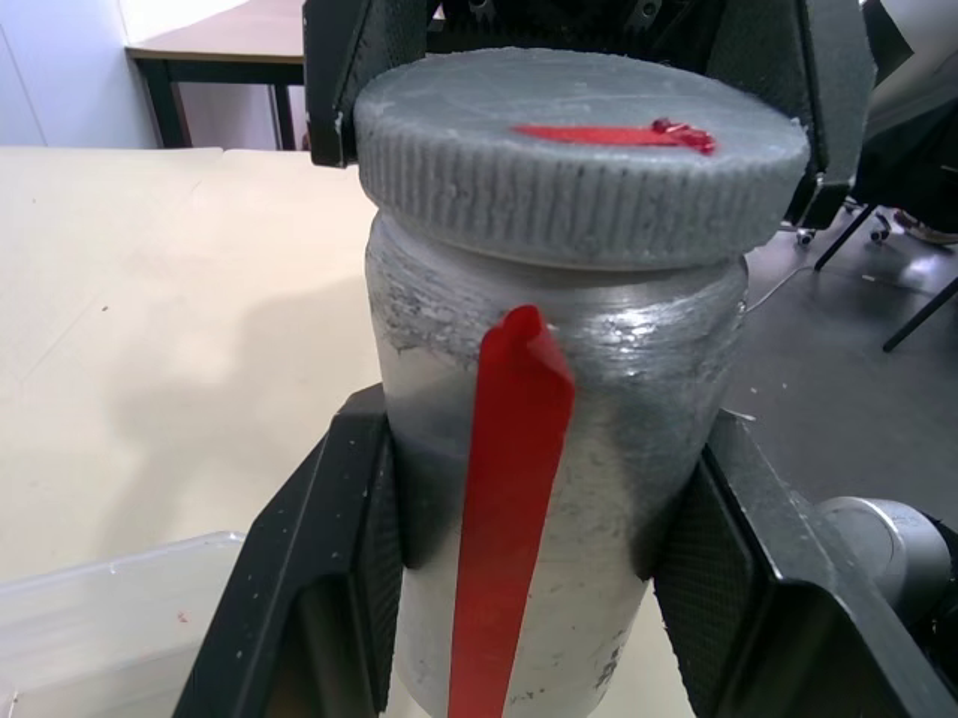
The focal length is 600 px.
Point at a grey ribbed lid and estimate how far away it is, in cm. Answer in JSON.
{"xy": [690, 220], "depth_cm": 5.4}
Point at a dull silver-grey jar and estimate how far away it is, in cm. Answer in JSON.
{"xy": [623, 240], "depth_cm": 5.3}
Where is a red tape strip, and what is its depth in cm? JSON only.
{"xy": [503, 522], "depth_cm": 6.6}
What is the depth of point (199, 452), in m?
0.301
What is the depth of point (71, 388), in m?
0.338
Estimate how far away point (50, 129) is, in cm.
90.3
